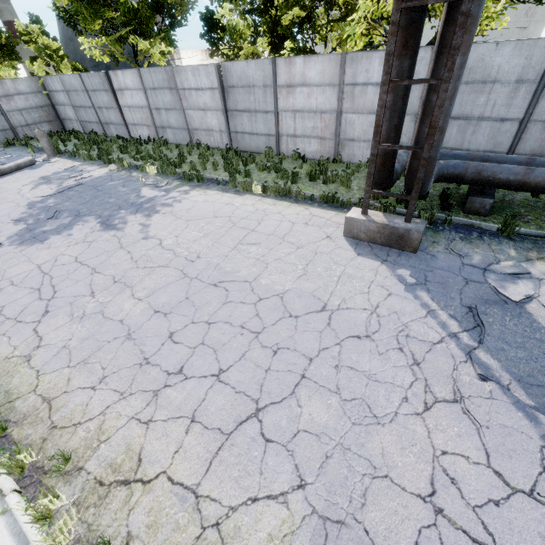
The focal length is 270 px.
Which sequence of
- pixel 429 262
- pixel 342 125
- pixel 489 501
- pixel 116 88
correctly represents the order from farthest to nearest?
1. pixel 116 88
2. pixel 342 125
3. pixel 429 262
4. pixel 489 501

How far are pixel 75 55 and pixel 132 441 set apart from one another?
11441cm

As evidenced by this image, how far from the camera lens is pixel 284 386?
13.1 feet

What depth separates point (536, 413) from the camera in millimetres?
3447

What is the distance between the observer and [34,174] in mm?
13273

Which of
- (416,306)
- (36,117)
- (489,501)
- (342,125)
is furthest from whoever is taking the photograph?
(36,117)

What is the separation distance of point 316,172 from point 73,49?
108722 millimetres

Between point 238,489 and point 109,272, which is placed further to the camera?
point 109,272

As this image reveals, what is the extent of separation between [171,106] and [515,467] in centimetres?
1844

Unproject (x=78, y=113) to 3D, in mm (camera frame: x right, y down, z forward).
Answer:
(-14152, -11602, 19906)

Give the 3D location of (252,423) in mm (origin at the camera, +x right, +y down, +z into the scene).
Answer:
(-265, 2002, 3609)

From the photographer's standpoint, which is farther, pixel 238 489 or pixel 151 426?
pixel 151 426

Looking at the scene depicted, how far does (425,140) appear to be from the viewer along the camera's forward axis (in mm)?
5219

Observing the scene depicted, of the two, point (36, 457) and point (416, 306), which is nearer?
point (36, 457)

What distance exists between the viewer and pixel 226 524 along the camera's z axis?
9.33 feet

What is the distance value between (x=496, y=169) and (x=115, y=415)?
31.4 ft

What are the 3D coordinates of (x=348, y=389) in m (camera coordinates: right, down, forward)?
(1.09, 1.67, 3.89)

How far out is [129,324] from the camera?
5152mm

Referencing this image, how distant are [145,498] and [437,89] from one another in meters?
7.74

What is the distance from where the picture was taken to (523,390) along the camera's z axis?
3723mm

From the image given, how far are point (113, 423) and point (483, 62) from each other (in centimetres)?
1227

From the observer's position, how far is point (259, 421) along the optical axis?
3.62 metres

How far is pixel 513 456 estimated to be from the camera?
3.14 m
